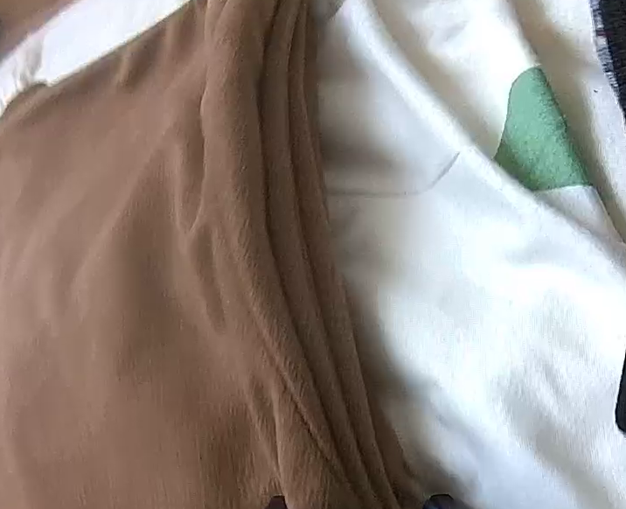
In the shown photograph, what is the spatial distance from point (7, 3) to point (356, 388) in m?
0.705

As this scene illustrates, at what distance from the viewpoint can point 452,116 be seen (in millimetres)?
191

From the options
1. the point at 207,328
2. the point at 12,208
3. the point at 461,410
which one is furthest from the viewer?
the point at 12,208

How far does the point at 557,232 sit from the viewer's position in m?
0.155

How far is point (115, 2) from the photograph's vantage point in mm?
450

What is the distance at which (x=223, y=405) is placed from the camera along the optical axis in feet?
0.553

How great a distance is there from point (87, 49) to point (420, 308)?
0.360 meters

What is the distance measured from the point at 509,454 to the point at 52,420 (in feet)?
0.502

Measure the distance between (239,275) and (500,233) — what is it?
0.229ft

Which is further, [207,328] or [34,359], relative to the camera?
[34,359]

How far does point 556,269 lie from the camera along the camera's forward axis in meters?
0.154

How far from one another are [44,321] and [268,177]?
11.1cm

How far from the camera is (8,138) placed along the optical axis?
363 mm

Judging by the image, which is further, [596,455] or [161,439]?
[161,439]

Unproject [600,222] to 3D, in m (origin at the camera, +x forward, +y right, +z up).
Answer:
(0.152, 0.071, 0.010)

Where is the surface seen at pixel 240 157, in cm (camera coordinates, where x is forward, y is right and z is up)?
(19.1, -2.1, 2.9)

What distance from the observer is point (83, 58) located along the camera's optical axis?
428mm

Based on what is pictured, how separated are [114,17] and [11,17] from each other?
0.347 metres

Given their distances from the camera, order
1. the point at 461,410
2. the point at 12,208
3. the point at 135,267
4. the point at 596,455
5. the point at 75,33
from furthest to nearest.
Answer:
the point at 75,33 > the point at 12,208 > the point at 135,267 > the point at 461,410 > the point at 596,455

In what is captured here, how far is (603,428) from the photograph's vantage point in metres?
0.129

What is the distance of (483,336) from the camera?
6.24 inches

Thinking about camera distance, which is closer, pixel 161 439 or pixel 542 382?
pixel 542 382

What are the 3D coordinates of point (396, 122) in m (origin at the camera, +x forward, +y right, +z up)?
(0.211, 0.027, 0.044)
